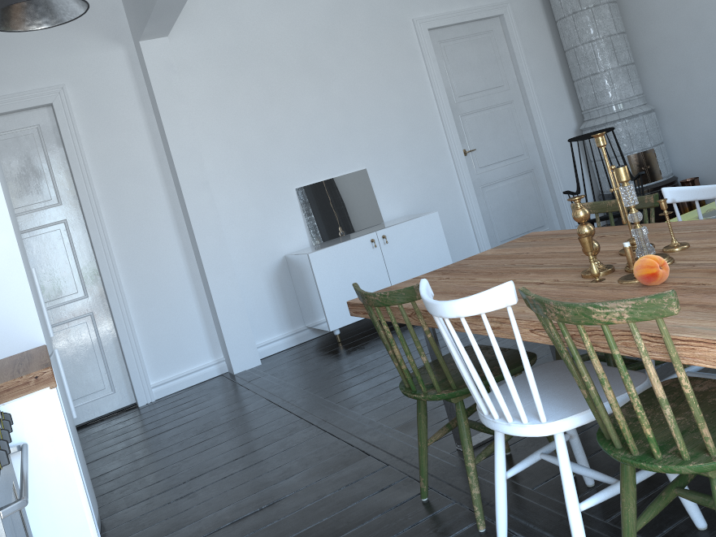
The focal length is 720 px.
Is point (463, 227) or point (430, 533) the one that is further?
point (463, 227)

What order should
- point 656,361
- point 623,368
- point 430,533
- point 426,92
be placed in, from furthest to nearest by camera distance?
point 426,92
point 656,361
point 430,533
point 623,368

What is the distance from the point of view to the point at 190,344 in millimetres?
5664

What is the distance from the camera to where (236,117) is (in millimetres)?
5799

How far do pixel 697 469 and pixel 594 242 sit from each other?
811mm

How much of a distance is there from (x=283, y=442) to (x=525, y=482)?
1.51m

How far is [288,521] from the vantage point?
2.91 meters

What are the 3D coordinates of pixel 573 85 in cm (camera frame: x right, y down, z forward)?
(225, -190, 730)

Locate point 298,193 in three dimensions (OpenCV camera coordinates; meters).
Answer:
(-0.50, -0.63, 6.02)

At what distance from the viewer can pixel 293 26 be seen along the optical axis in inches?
236

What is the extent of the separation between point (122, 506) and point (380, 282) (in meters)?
2.70

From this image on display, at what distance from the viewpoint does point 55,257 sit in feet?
17.4

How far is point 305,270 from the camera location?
565cm

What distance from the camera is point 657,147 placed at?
682 centimetres

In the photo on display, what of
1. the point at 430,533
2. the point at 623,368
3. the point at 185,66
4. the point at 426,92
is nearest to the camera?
the point at 623,368

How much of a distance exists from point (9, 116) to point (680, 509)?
4909mm

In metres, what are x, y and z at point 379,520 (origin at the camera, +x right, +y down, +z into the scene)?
(0.08, 0.89, 2.71)

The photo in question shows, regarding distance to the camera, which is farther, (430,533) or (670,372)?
(670,372)

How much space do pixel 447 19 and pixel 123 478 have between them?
4.86m

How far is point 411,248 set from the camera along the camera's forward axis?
230 inches

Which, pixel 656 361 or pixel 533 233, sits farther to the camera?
pixel 533 233

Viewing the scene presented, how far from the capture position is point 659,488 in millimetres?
2374

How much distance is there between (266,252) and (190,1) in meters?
2.16
